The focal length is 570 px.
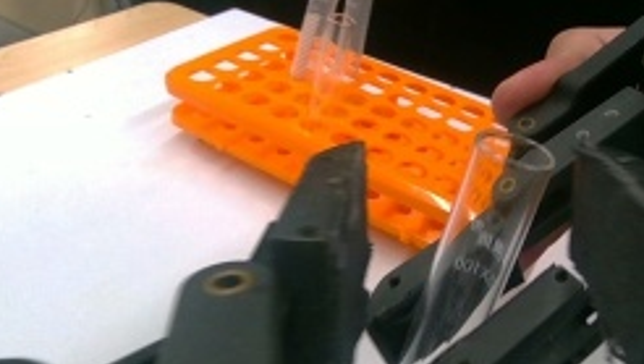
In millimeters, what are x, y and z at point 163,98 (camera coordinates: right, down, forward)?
(-115, -63, 449)

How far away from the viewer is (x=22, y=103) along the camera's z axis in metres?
0.428

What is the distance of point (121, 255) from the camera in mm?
317

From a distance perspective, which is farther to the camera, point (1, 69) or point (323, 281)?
point (1, 69)

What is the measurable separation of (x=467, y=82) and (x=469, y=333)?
1084mm

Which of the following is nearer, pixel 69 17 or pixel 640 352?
pixel 640 352

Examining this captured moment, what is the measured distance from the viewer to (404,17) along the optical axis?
116.6 cm

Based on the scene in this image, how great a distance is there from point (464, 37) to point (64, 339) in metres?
0.980

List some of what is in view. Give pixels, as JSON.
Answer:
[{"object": "clear glass tube", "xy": [475, 260]}]

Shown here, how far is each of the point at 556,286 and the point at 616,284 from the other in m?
0.026

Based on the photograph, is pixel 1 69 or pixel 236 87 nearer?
pixel 236 87

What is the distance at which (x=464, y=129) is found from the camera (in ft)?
1.167

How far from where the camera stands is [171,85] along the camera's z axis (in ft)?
1.239

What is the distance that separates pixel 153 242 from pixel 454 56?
92.4 cm

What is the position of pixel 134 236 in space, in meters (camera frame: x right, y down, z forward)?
(-0.099, 0.030, 0.328)

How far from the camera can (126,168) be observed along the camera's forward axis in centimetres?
37.7

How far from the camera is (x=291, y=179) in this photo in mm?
351

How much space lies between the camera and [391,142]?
0.343 metres
